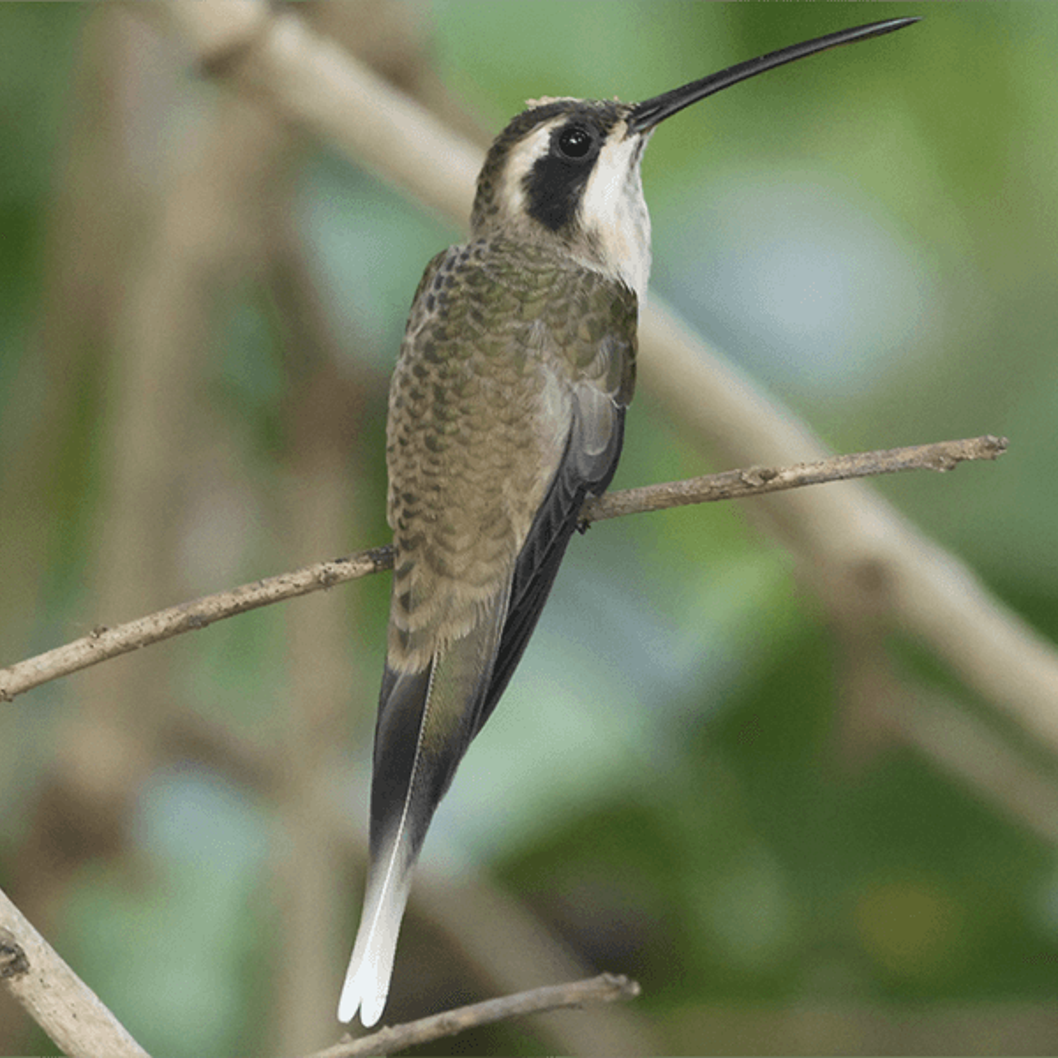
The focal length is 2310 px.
**Give me the width of the hummingbird at (506, 448), please. Give it in centimeters.**
2.7 cm, roughly.

**Depth to the hummingbird at (506, 448), please. Give it in centimeters.**
The hummingbird at (506, 448) sits about 27.7 cm away.

